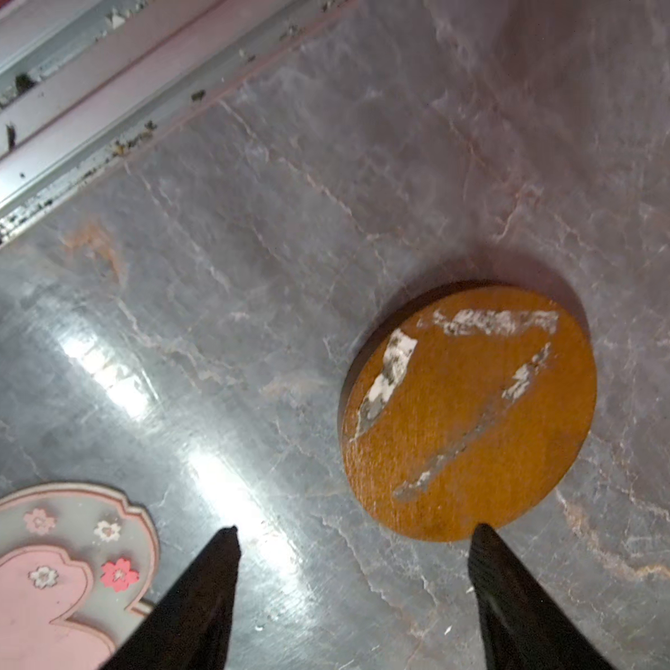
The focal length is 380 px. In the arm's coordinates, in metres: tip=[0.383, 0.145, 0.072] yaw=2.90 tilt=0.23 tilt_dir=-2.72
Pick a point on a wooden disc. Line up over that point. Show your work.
Wooden disc: at (472, 394)
Spot straight below the gripper: (322, 416)
Offset right in the image ≈ 0.058 m
Offset up in the image ≈ 0.009 m
Image right, in the arm's axes = (cos(yaw), sin(yaw)) = (cos(2.90), sin(2.90)) = (-0.971, 0.239)
Image up, in the arm's axes = (-sin(yaw), cos(yaw)) = (-0.239, -0.971)
Move = offset right × image right + offset up × image up = 0.058 × (-0.971, 0.239) + 0.009 × (-0.239, -0.971) = (-0.058, 0.005) m
New position = tip + move = (0.383, 0.145) + (-0.058, 0.005) = (0.325, 0.150) m
Distance to move = √((-0.058)² + 0.005²) = 0.058 m
Lined up before moving (within 0.02 m)? 0.058 ≥ 0.02, so no
